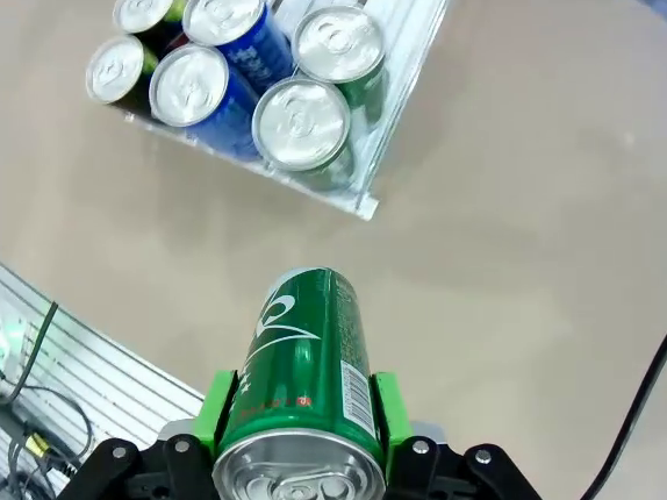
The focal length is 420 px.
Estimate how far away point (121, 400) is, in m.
0.573
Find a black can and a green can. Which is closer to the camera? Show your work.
Black can: pixel (120, 69), depth ≈ 24.8 cm
Green can: pixel (299, 462), depth ≈ 10.0 cm
Comparison: 10.0 < 24.8
Answer: green can
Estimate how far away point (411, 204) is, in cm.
34.2
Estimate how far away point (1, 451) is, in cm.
65.5
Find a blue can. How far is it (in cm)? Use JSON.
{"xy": [231, 20], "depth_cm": 21.5}
